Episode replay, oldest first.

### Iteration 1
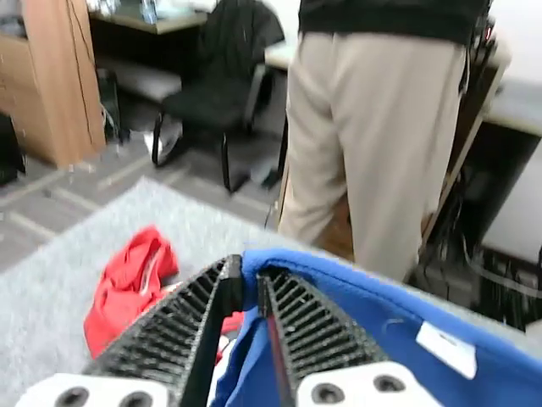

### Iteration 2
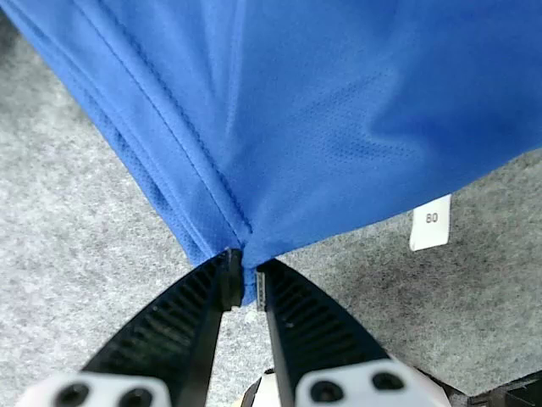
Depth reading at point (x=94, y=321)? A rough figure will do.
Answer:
around 0.2 m
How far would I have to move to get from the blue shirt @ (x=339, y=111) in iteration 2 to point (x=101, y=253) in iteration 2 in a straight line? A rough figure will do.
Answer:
around 0.1 m
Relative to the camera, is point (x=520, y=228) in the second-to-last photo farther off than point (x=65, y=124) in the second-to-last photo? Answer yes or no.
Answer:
no
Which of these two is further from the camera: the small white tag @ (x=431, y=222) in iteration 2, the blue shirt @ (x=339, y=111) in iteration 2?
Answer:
the small white tag
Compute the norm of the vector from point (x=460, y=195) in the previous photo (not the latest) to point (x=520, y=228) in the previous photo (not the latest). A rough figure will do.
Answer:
around 0.3 m
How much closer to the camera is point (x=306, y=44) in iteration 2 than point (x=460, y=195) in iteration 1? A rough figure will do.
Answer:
1.3 m
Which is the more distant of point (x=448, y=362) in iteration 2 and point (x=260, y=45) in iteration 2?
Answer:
point (x=448, y=362) in iteration 2
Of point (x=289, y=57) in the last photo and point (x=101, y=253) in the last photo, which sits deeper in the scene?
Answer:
point (x=101, y=253) in the last photo
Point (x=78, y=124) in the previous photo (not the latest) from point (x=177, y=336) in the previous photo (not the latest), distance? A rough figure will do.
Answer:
around 2.1 m
